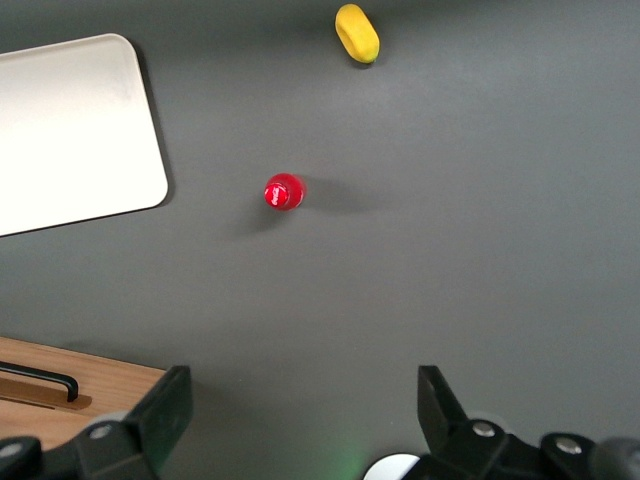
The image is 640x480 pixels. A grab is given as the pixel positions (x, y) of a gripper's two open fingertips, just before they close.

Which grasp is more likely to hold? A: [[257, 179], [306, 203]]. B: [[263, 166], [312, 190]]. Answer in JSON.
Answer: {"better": "A", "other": "slips"}

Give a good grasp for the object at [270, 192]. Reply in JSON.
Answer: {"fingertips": [[267, 177], [296, 209]]}

